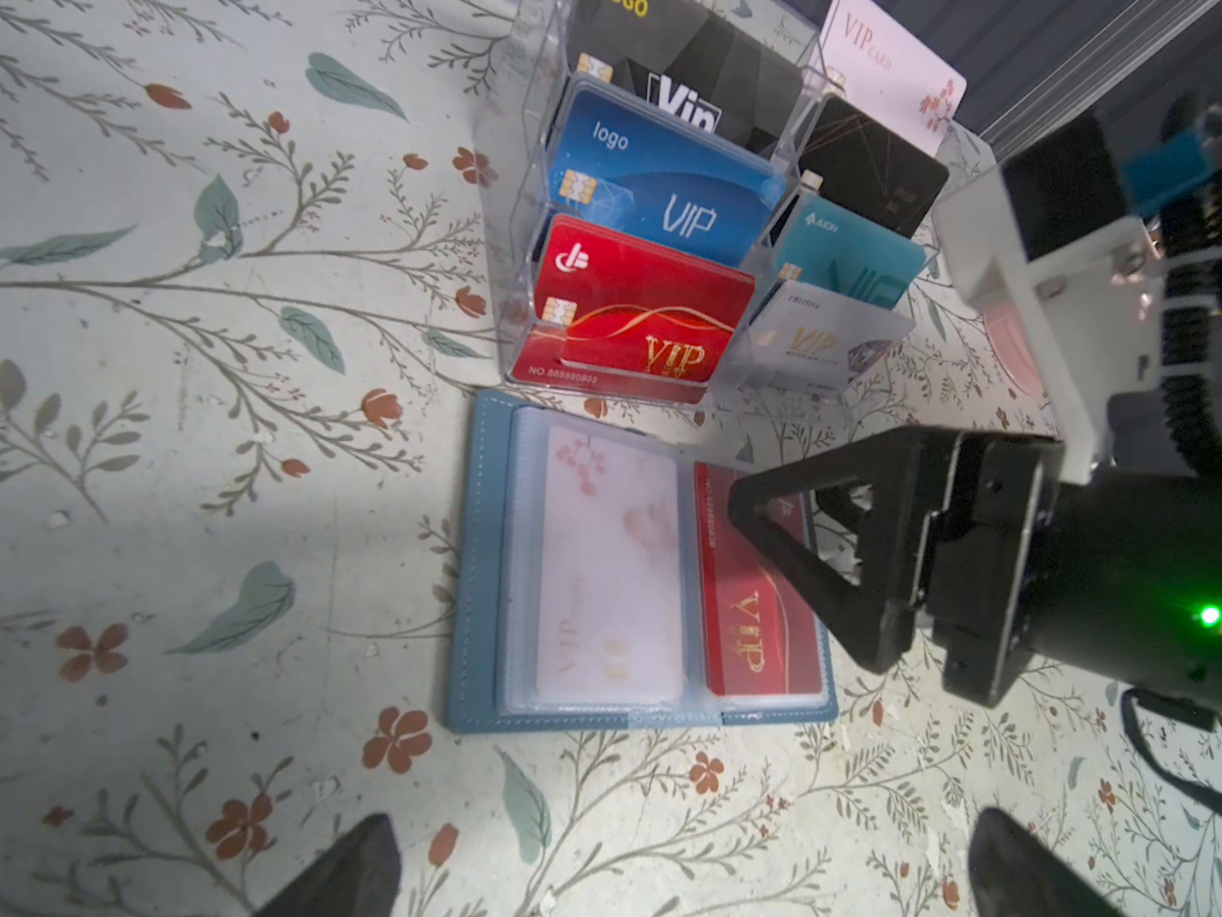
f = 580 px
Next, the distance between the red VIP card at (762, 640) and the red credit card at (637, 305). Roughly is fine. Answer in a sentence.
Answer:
The actual distance between the red VIP card at (762, 640) and the red credit card at (637, 305) is close to 5 in.
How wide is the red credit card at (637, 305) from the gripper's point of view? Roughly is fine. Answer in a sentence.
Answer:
The true width of the red credit card at (637, 305) is 2 in.
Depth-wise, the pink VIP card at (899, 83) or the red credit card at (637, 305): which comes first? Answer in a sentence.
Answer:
In the comparison between the pink VIP card at (899, 83) and the red credit card at (637, 305), the closer to the camera is the red credit card.
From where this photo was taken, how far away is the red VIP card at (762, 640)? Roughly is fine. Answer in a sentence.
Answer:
The camera sees the red VIP card at (762, 640) at a depth of 9 in.
